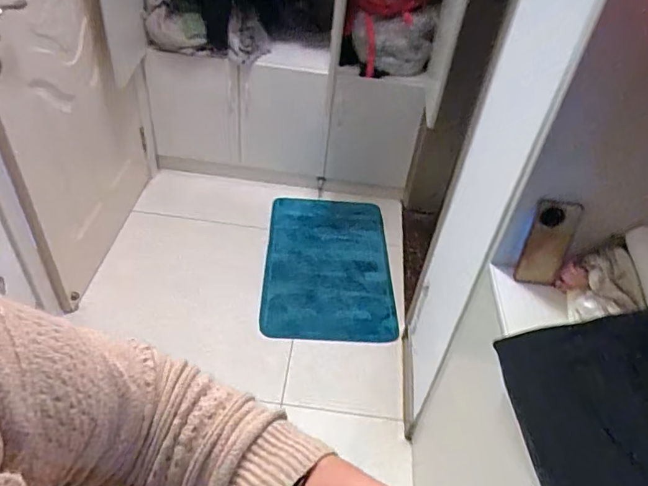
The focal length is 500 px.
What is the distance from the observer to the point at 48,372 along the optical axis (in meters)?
0.237

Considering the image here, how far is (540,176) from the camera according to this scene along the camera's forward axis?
82.6 centimetres

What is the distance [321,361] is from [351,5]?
1.268 metres

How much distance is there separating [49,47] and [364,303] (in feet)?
4.302

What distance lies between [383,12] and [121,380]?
1.863m

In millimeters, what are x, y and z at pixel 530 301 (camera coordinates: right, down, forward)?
(389, 111, 934)

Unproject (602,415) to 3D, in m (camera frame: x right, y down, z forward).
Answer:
(0.361, 0.224, 0.643)

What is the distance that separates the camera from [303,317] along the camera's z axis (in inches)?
69.73

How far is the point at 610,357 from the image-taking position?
0.690m

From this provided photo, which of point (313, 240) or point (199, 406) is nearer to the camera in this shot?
point (199, 406)

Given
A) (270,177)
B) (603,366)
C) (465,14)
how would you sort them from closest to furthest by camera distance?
(603,366) → (465,14) → (270,177)

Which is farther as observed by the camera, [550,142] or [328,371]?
[328,371]

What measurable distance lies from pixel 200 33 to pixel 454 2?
0.960 metres

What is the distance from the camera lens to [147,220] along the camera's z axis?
2.119 meters

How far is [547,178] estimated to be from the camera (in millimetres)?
824

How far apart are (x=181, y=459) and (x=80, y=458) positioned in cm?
6.6

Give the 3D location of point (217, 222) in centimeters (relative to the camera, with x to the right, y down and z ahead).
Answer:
(-46.4, -9.1, 216.1)

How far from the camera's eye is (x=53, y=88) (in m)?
1.451

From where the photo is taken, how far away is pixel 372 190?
7.687 feet

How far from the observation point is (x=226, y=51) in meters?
2.008

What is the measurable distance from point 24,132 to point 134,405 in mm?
1367

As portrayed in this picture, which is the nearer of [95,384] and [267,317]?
[95,384]

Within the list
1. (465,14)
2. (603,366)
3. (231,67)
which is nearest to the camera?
(603,366)
